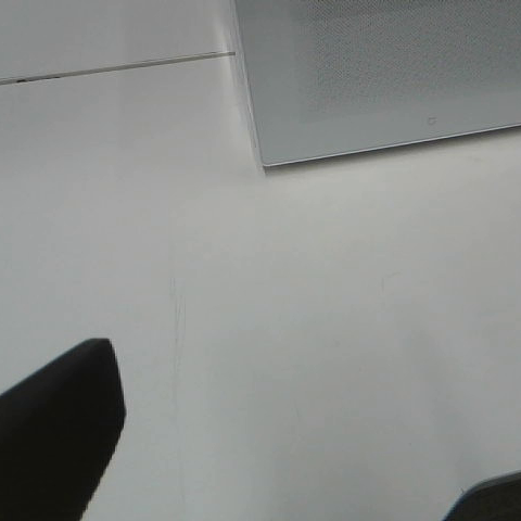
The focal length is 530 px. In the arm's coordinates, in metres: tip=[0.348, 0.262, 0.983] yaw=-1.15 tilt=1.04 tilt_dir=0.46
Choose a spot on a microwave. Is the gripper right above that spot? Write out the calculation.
Microwave: at (429, 77)
Where the gripper would land: below the image
Gap right in the image: about 0.075 m
Gap up in the image: about 0.370 m
Image right, in the arm's axes = (cos(yaw), sin(yaw)) = (cos(-1.15), sin(-1.15)) = (0.408, -0.913)
Image up, in the arm's axes = (-sin(yaw), cos(yaw)) = (0.913, 0.408)
Move = gap right * image right + gap up * image up = 0.075 * (0.408, -0.913) + 0.370 * (0.913, 0.408) = (0.368, 0.082) m
Goal = tip + move = (0.348, 0.262) + (0.368, 0.082) = (0.716, 0.344) m
Length of the move = sqrt(0.368^2 + 0.082^2) = 0.377 m
Lined up (within 0.02 m)? 0.377 >= 0.02, so no
